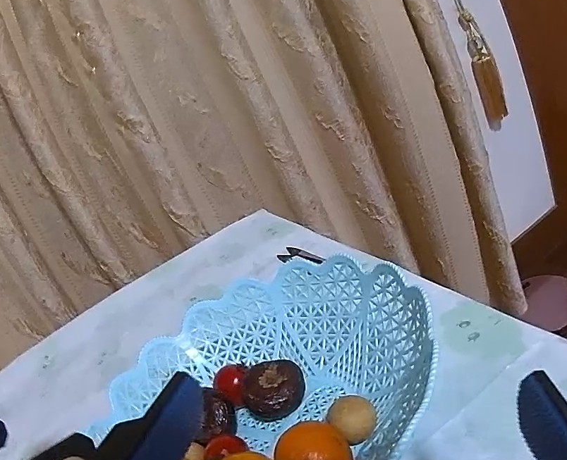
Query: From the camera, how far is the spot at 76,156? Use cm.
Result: 76.9 centimeters.
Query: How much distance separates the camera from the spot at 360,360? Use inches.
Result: 9.7 inches.
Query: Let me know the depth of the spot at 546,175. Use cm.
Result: 128.8 centimeters.
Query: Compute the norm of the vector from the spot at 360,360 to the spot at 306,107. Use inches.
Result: 27.3 inches.
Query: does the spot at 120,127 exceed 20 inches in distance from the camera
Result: Yes.
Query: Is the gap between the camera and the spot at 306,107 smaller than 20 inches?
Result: No.
